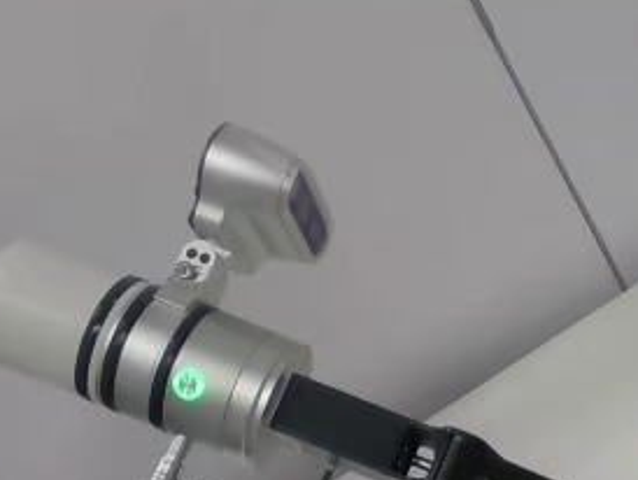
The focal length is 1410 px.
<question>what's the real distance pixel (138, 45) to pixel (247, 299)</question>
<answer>6.1 inches.</answer>
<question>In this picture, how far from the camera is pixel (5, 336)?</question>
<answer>22.6 inches.</answer>
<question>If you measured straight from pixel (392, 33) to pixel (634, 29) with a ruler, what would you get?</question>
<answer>5.8 inches.</answer>
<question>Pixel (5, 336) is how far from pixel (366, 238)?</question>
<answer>12.1 inches.</answer>
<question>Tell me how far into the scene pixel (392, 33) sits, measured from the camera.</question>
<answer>32.3 inches.</answer>
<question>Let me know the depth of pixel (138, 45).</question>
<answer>31.5 inches.</answer>
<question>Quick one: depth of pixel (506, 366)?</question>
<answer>34.2 inches.</answer>
